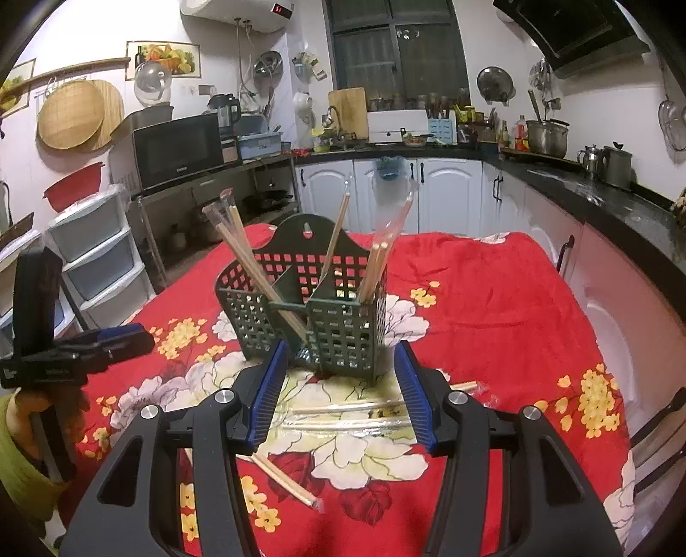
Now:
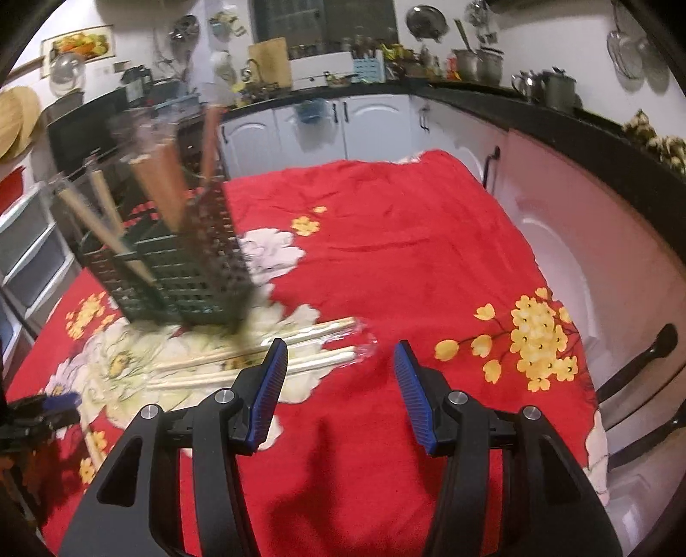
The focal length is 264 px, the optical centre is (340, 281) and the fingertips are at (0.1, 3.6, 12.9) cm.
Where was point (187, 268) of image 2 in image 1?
[354, 330]
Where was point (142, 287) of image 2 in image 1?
[287, 334]
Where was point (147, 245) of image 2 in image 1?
[319, 304]
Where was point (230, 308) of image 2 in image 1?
[374, 365]
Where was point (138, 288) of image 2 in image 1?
[282, 334]
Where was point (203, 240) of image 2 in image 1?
[376, 310]
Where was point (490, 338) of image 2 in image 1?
[567, 400]
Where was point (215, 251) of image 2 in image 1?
[377, 319]
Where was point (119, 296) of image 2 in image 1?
[243, 334]
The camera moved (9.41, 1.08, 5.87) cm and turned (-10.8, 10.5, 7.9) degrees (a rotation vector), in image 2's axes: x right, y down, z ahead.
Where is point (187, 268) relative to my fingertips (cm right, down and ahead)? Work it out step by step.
Same point in image 1: (354, 330)
Lens distortion: too large to triangulate
Depth by eye ≈ 18.0 cm
Right of the camera ≈ -11.9 cm
Down from the camera ≈ -1.0 cm
From the fingertips = (right, down, depth) - fingertips = (-11.9, -1.0, 18.0) - (0.1, 3.6, 12.9) = (-12.0, -4.6, 5.1) cm
Between the fingers? no
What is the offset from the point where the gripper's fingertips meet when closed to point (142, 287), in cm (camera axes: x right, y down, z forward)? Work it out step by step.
Same point in image 1: (287, 334)
Lens distortion: too large to triangulate
Depth by eye ≈ 20.9 cm
Right of the camera ≈ -19.8 cm
Down from the camera ≈ 0.6 cm
From the fingertips = (right, down, depth) - fingertips = (-19.8, 0.6, 20.9) - (0.1, 3.6, 12.9) = (-19.9, -3.0, 8.0) cm
Between the fingers? no
